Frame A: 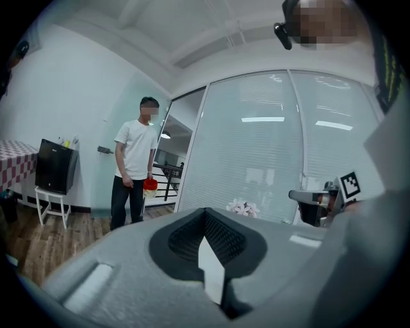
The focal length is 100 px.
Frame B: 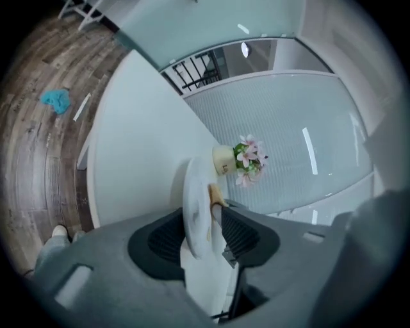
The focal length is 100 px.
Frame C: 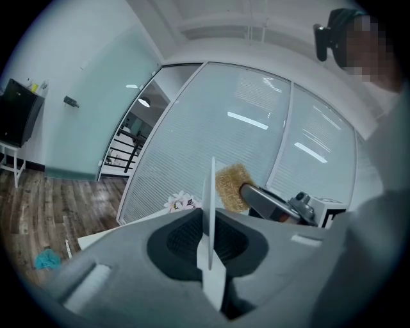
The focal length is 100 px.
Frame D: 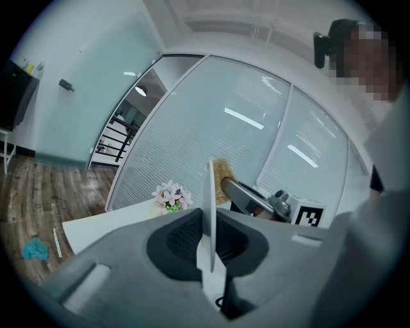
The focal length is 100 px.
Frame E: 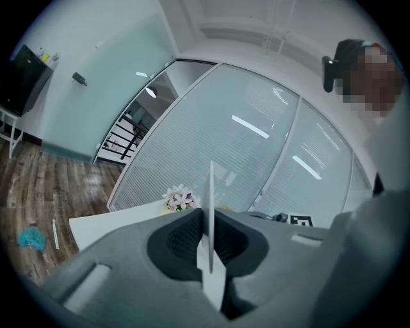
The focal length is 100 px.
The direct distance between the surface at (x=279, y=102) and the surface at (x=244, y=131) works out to 566 millimeters.
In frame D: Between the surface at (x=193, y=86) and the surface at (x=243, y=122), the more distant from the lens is the surface at (x=193, y=86).
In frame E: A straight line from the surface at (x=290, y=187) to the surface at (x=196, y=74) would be 2781 millimeters long.
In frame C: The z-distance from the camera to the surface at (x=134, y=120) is 3847 millimeters.
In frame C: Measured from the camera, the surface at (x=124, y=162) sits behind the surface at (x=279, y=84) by 1141 millimeters.
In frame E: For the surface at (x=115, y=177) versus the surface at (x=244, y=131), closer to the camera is the surface at (x=244, y=131).
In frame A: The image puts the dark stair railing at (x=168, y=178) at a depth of 2402 millimeters.
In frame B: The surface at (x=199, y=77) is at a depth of 1707 millimeters.
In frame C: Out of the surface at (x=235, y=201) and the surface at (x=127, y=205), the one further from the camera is the surface at (x=127, y=205).
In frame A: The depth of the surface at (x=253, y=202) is 677 millimeters.
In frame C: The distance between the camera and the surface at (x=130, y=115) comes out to 3652 millimeters.
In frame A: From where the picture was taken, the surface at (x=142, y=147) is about 986 millimeters away.
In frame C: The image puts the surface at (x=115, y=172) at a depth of 1629 millimeters.
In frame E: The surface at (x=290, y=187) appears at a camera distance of 596 millimeters.
